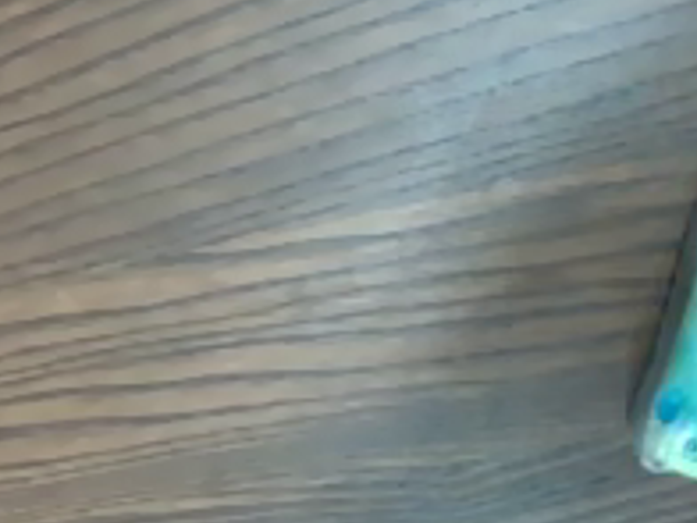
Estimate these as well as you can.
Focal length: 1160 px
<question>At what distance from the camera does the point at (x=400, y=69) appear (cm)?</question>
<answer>I'd estimate 30.6 centimeters.</answer>
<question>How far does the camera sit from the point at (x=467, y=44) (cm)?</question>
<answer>Approximately 30.1 centimeters.</answer>
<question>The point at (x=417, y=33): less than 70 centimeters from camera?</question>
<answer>Yep.</answer>
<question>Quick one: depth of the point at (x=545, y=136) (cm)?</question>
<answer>I'd estimate 30.0 centimeters.</answer>
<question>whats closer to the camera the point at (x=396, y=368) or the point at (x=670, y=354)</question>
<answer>It's the point at (x=670, y=354).</answer>
